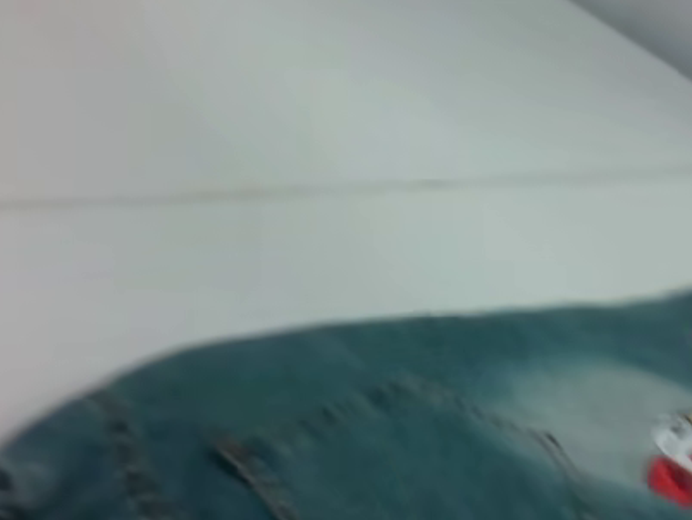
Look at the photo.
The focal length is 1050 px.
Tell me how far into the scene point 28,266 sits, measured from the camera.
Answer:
Around 43.6 cm
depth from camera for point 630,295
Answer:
Around 61.0 cm
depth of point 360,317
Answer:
Around 49.0 cm
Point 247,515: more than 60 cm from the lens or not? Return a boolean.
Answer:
False
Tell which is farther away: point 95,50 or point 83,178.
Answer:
Point 95,50
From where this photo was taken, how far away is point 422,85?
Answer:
Around 77.7 cm
